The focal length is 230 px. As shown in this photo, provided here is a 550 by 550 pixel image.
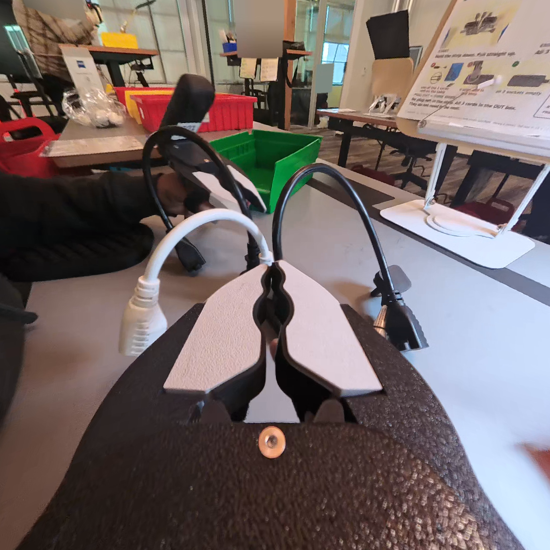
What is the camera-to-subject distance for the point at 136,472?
0.04 meters

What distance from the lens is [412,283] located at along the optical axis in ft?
1.06

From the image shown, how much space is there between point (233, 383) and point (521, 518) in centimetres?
22.9

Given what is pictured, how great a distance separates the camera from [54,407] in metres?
0.20

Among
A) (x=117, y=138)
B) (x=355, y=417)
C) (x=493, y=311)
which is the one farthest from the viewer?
(x=117, y=138)

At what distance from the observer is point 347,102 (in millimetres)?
4584

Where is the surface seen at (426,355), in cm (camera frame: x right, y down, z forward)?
(15.7, 8.3, 23.9)

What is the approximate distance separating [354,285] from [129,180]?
359mm

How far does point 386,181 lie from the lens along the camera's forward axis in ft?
6.68

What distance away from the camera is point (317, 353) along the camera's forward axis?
0.07m

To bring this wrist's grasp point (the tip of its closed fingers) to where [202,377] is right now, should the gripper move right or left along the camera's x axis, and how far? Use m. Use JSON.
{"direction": "left", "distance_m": 0.020}

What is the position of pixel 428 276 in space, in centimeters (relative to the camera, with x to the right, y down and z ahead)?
(22.3, 0.2, 33.6)

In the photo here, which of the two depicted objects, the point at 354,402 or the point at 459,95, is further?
the point at 459,95

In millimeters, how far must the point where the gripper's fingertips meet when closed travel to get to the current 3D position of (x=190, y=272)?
225

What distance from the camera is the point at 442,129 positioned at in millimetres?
359

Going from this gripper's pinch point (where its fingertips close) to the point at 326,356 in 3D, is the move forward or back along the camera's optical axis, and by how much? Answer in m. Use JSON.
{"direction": "back", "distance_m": 0.073}

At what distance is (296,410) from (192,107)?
1.153 ft

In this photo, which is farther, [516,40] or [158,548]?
[516,40]

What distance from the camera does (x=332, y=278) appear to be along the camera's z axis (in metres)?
0.33

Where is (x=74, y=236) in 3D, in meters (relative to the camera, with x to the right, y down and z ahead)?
(-0.307, -0.059, 0.353)

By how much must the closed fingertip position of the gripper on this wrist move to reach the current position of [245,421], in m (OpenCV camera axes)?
(-0.024, 0.129, 0.047)

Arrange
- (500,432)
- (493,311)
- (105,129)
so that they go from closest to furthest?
1. (500,432)
2. (493,311)
3. (105,129)

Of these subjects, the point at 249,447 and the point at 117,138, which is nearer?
the point at 249,447

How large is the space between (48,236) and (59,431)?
28.3cm

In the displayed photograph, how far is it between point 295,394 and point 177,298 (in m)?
0.26

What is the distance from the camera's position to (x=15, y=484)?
157 millimetres

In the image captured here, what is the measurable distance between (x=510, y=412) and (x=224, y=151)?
25.89 inches
